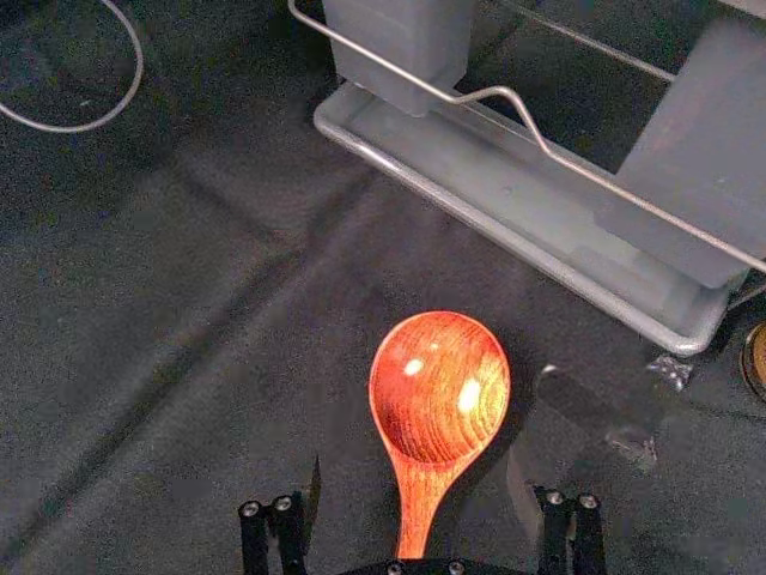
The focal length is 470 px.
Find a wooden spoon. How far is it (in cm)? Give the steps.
Location: (439, 377)
Endpoints: (384, 442), (502, 421)
Apparent span = √((502 − 384)² + (442 − 421)²) = 120 px
Actual span ≈ 5.1 cm
Distance from the camera = focal length × actual span / apparent span = 470 × 5.1 / 120 = 20.0 cm
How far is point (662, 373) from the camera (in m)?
0.220
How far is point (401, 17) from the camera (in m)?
0.190
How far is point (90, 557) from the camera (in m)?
0.208
